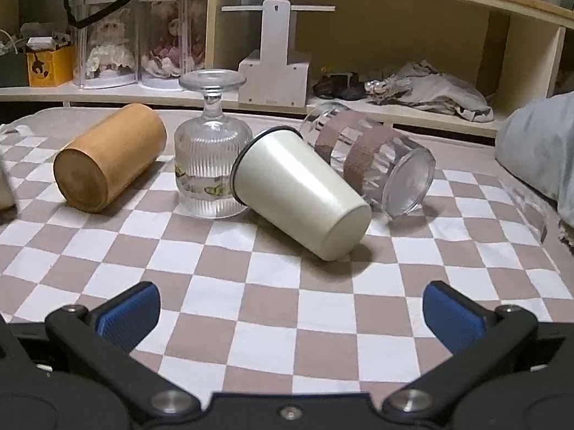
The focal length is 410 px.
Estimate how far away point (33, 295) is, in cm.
25.0
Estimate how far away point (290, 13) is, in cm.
68.4
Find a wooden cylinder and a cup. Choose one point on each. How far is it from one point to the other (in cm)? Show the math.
Wooden cylinder: pixel (95, 167), depth ≈ 32.6 cm
Cup: pixel (278, 177), depth ≈ 32.1 cm
Difference in the image plane ≈ 16.1 cm
Depth difference = 32.6 - 32.1 = 0.5 cm
Total distance = √(difference in the image plane² + depth difference²) = √(16.1² + 0.5²) = 16.1 cm
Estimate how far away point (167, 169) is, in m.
0.434
